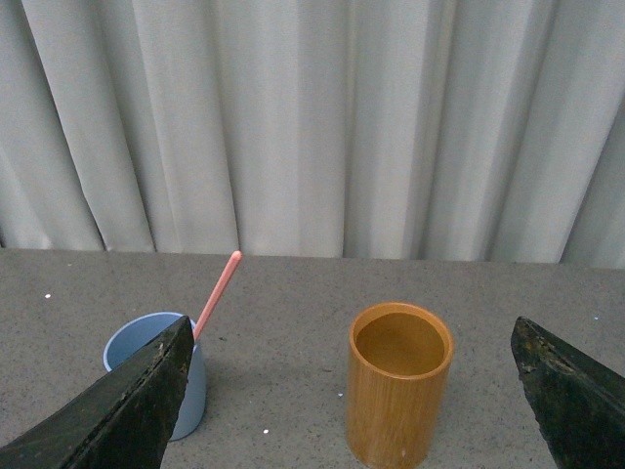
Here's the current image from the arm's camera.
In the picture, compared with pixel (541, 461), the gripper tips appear higher.
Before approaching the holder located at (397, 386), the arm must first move 0.054 m to the right and 0.165 m down.
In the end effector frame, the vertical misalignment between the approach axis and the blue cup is 0.188 m down.
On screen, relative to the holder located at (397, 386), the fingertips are higher.
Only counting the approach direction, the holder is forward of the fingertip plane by 0.116 m.
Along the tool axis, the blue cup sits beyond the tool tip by 0.190 m.
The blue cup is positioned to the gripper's left.
